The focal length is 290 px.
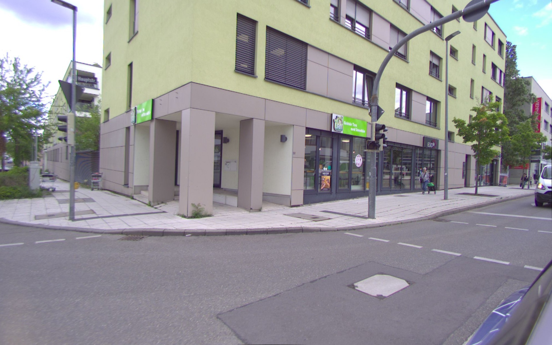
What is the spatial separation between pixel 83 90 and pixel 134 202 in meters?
4.74

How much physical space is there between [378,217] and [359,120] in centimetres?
616

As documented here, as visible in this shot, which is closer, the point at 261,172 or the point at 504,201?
the point at 261,172

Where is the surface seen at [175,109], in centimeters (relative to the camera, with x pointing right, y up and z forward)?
(-321, 189, 946)

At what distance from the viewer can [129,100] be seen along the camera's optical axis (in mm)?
14347

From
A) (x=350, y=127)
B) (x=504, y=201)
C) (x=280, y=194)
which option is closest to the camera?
(x=280, y=194)

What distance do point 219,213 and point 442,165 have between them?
18.1 meters

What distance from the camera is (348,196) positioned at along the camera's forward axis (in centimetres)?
1382

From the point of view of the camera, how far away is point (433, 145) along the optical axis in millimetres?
19316

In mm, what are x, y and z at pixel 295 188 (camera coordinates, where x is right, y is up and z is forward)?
(933, -729, 11461)

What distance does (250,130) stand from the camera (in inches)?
400

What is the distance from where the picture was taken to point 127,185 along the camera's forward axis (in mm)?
13693

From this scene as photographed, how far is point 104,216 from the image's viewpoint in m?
8.68

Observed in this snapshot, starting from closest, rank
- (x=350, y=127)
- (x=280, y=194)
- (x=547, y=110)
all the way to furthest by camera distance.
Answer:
(x=280, y=194) → (x=350, y=127) → (x=547, y=110)

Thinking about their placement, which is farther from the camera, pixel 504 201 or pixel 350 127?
pixel 504 201

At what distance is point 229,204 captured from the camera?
35.8ft

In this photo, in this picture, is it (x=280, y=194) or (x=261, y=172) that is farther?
(x=280, y=194)

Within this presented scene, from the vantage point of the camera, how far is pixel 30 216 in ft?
28.1

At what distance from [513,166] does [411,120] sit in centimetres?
3646

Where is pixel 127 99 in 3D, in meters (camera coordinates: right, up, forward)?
(-7.27, 3.37, 14.31)

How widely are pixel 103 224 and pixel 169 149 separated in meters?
4.38

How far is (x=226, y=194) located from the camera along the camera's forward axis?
11212 mm

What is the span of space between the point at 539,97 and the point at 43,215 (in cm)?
5370
